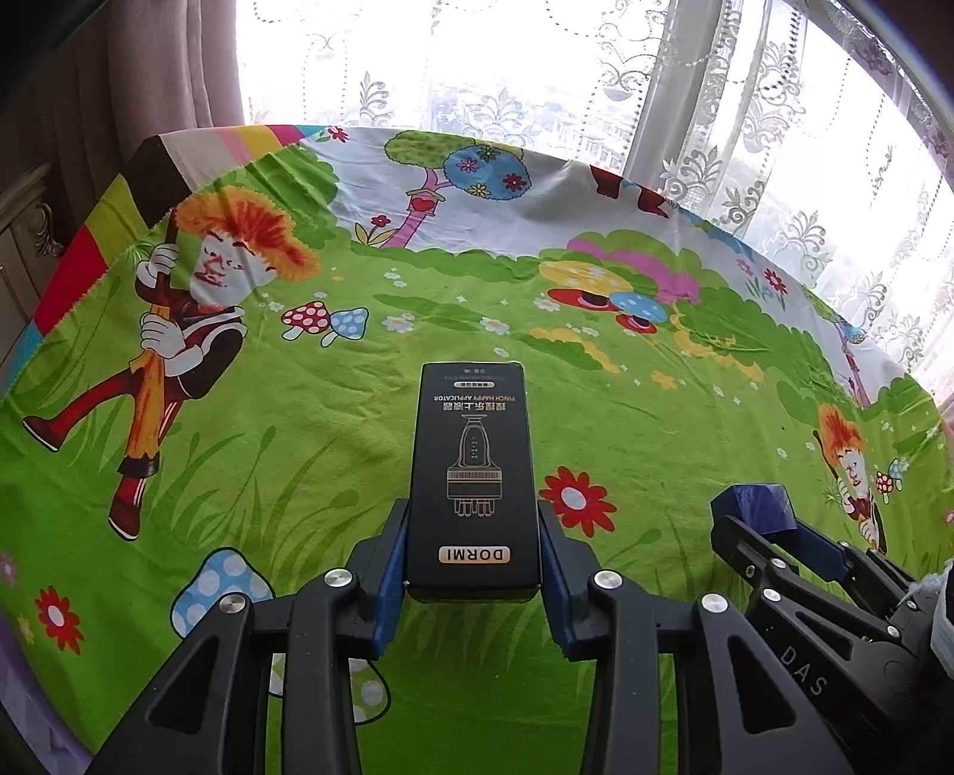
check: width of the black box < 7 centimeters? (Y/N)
Y
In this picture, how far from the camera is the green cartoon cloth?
About 16.3 centimeters from the camera.
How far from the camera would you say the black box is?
The depth is 10.2 centimeters.
